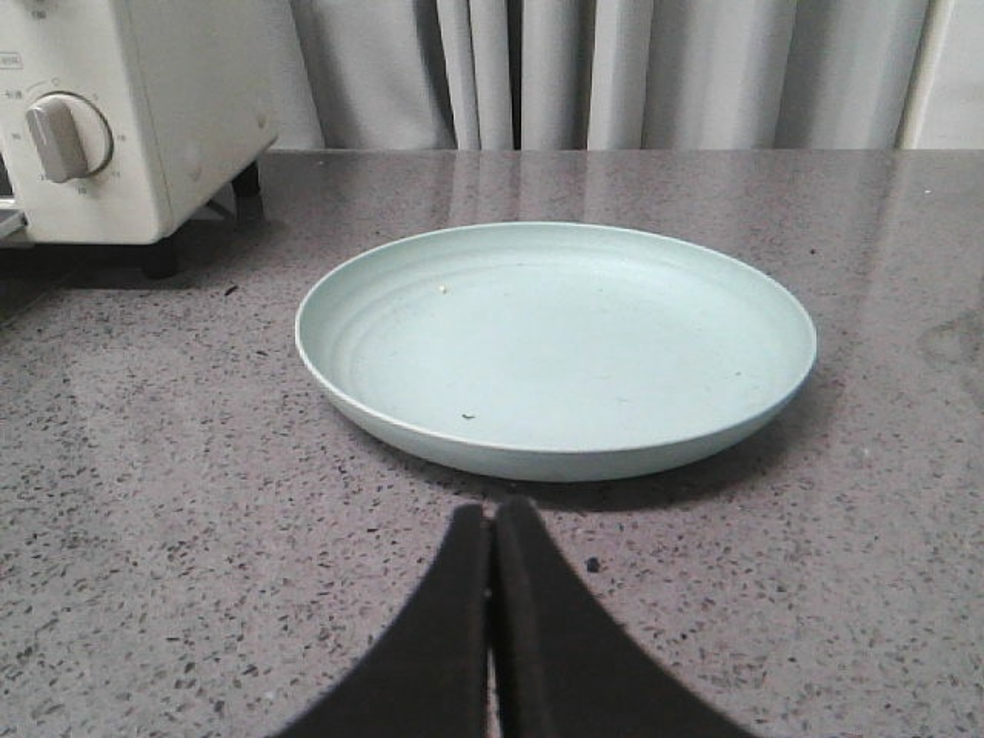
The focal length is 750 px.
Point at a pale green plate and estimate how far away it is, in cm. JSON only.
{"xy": [551, 352], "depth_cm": 31.6}
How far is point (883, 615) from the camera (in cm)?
19.9
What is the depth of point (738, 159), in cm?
61.0
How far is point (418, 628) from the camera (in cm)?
7.9
